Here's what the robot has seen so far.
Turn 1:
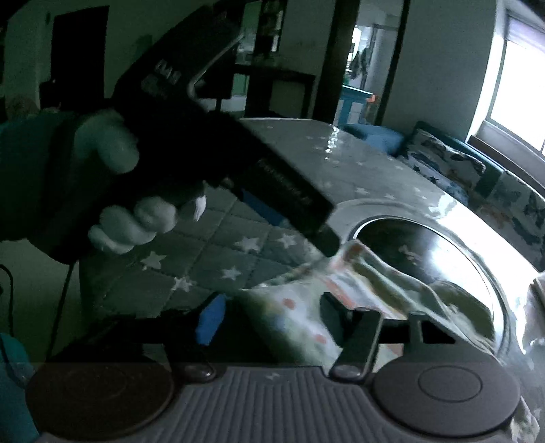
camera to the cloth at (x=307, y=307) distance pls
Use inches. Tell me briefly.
7.3 inches or so.
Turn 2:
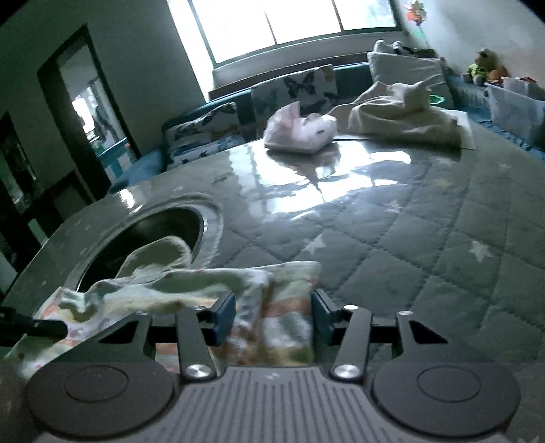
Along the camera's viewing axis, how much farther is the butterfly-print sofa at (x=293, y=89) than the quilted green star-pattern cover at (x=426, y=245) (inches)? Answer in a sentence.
The butterfly-print sofa at (x=293, y=89) is farther by 52.2 inches.
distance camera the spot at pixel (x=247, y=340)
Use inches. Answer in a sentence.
The depth is 5.7 inches.
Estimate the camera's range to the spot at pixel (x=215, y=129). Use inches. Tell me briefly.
65.3 inches or so.
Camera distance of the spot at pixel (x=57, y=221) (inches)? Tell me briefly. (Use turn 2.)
91.4 inches, roughly.
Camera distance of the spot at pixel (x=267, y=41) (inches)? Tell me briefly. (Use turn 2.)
About 78.8 inches from the camera.
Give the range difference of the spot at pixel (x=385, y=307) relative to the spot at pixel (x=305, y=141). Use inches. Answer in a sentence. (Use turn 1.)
I'd say -13.9 inches.
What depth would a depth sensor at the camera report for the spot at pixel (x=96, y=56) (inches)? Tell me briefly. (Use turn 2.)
Somewhere near 54.9 inches.
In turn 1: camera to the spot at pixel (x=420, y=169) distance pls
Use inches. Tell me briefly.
Roughly 55.5 inches from the viewpoint.
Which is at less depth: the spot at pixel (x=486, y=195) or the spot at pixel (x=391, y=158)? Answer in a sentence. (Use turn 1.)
The spot at pixel (x=391, y=158) sits closer.
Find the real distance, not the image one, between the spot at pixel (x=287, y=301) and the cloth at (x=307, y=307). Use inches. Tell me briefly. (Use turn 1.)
Straight line: 0.6 inches.
